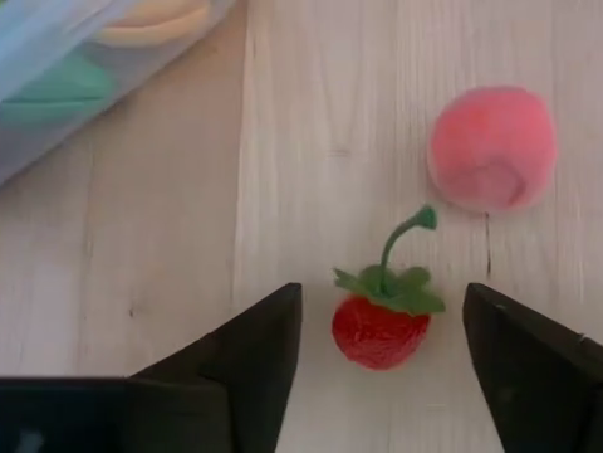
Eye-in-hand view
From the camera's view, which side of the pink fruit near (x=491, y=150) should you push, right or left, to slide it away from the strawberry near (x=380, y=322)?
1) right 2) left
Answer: 2)
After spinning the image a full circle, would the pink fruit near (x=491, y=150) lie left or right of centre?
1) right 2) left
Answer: 1)
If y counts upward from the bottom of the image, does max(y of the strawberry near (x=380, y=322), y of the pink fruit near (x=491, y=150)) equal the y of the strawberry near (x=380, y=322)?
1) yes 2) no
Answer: 2)
